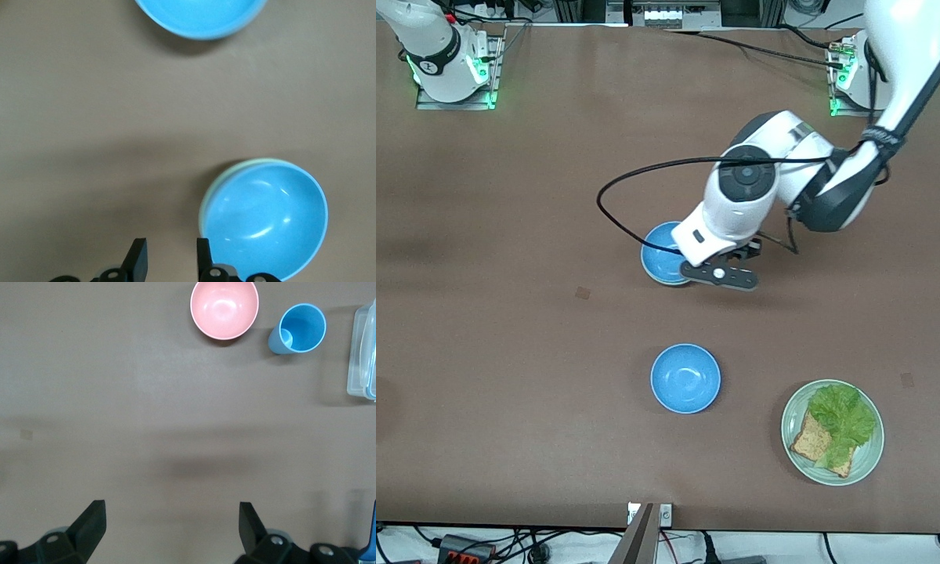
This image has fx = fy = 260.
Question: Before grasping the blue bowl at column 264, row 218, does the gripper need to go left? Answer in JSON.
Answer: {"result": false}

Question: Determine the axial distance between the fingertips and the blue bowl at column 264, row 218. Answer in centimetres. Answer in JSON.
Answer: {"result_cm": 15.0}

